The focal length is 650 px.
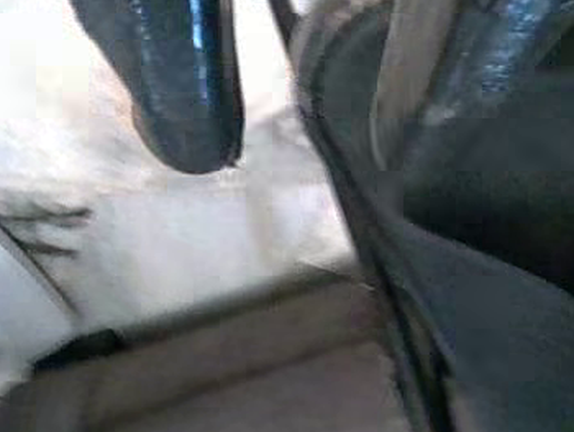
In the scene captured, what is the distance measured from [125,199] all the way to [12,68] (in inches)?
8.35

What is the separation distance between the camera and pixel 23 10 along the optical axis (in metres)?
0.737

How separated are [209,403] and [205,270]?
232 millimetres

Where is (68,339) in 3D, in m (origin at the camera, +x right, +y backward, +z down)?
(-0.320, -0.972, 0.179)

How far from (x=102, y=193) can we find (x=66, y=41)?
204 millimetres

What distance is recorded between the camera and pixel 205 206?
88.6 cm

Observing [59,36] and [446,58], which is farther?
[59,36]

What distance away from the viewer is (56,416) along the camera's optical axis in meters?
0.857

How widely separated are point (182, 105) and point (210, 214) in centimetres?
82.4

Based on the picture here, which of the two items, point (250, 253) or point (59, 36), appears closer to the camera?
point (59, 36)

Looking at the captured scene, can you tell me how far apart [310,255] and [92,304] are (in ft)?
1.090

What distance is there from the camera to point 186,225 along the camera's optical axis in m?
0.902

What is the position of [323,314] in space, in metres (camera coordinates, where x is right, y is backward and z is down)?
(0.046, -0.819, 0.121)

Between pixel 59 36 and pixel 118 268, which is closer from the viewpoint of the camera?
pixel 59 36

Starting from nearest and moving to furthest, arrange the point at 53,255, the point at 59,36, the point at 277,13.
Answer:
the point at 277,13
the point at 59,36
the point at 53,255

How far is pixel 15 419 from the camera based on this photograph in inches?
34.95

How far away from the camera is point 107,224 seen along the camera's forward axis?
897mm

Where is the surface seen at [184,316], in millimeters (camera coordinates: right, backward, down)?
(-153, -995, 149)

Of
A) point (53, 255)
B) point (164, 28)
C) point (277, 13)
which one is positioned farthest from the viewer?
point (53, 255)

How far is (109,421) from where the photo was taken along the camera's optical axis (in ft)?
2.660

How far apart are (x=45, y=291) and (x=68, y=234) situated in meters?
0.083

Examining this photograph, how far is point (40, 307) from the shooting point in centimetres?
90.6

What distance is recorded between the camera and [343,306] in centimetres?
81.7
